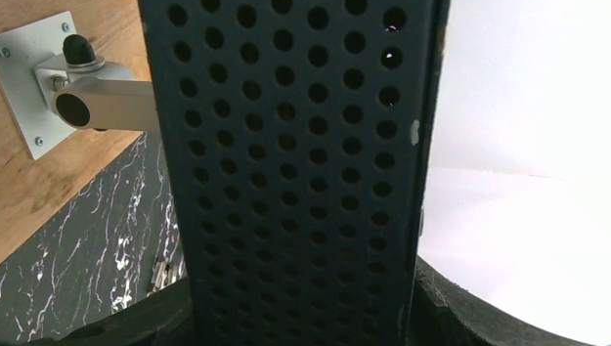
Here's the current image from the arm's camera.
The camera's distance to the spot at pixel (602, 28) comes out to 0.73 m.
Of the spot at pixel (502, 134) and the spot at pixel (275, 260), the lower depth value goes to the spot at pixel (275, 260).
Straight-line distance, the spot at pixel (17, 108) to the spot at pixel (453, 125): 0.88 m.
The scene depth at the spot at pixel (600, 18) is 0.72 m.
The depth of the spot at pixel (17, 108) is 0.34 m.
